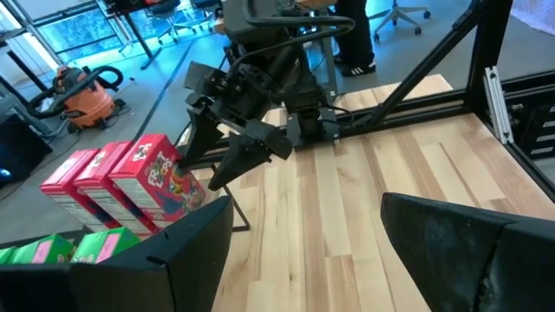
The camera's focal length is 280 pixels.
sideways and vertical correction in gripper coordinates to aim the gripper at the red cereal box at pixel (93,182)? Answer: It's 22.7 cm to the left and 8.0 cm down.
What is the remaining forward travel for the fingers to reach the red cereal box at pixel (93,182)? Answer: Roughly 19.5 cm.
